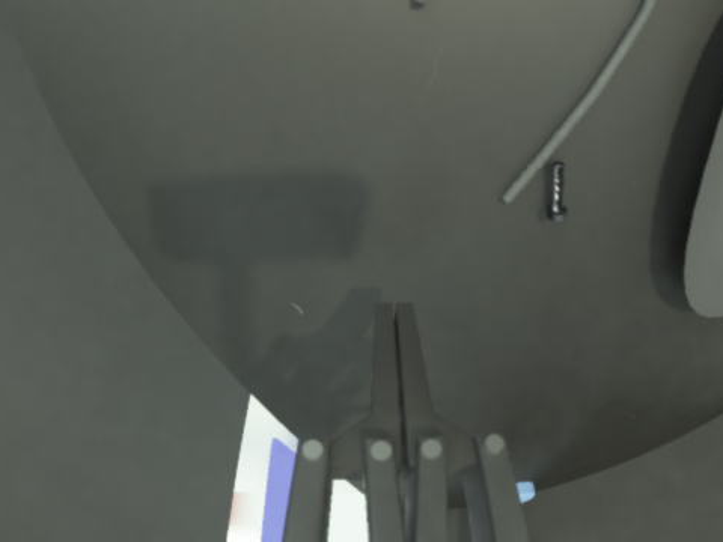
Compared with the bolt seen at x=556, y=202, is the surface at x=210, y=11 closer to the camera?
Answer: Yes
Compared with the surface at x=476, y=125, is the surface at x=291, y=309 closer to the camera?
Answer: No
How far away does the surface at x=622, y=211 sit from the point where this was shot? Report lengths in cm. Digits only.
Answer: 11
